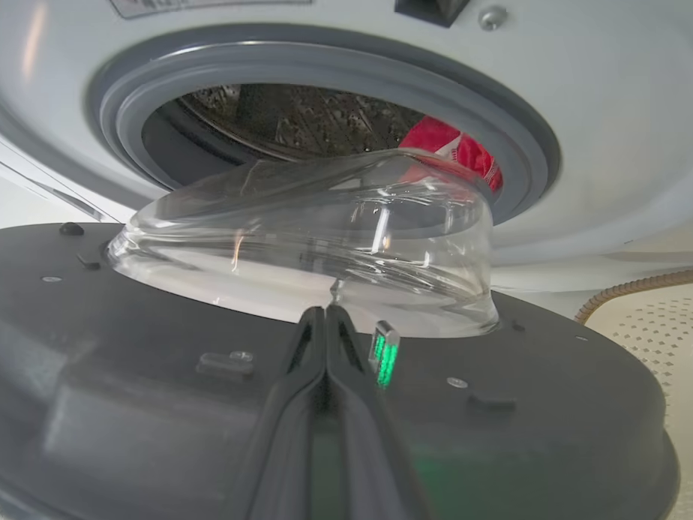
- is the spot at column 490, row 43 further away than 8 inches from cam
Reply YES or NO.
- NO
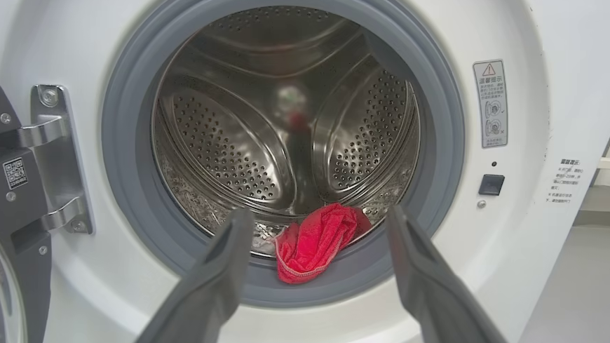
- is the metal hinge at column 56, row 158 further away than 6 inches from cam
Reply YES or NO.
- YES
